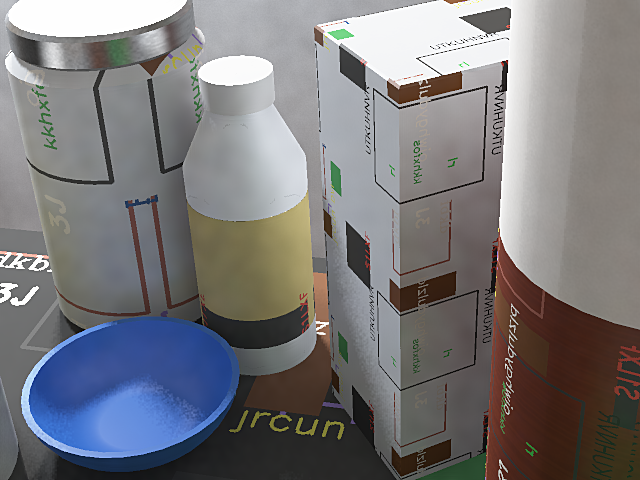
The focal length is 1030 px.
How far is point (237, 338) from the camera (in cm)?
45.3
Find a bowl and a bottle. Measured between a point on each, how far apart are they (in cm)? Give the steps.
Bowl: pixel (131, 392), depth ≈ 45.0 cm
Bottle: pixel (250, 219), depth ≈ 41.9 cm
Gap in the image plane ≈ 9.3 cm
Depth gap = 45.0 − 41.9 = 3.1 cm
Total distance = √(gap in the image plane² + depth gap²) = √(9.3² + 3.1²) = 9.8 cm
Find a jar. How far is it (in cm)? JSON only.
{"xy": [111, 149], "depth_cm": 43.0}
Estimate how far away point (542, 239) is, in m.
0.237
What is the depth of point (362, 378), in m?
0.409
